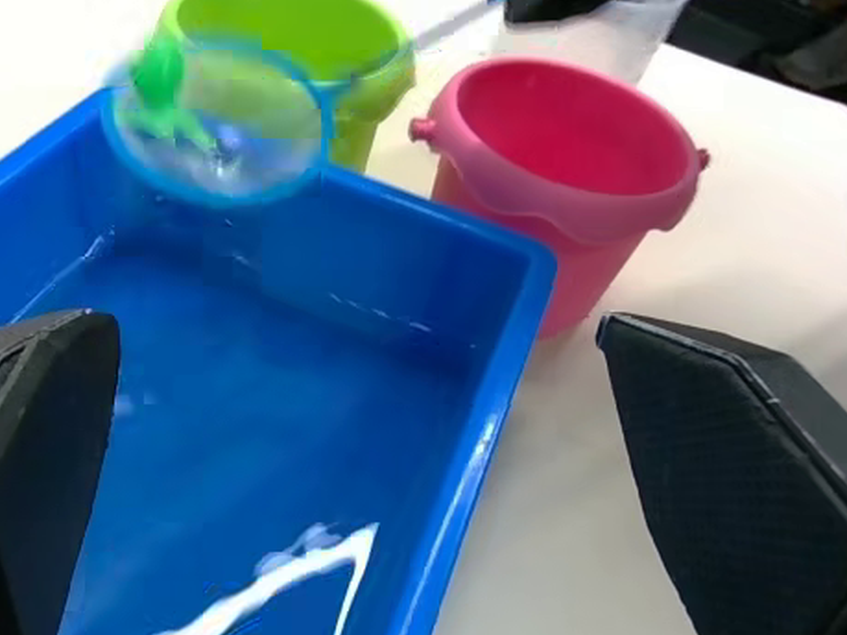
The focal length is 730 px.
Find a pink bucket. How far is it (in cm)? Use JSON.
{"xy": [556, 152], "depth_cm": 35.0}
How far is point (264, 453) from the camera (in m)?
0.274
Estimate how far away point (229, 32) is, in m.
0.349
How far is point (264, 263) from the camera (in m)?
0.306
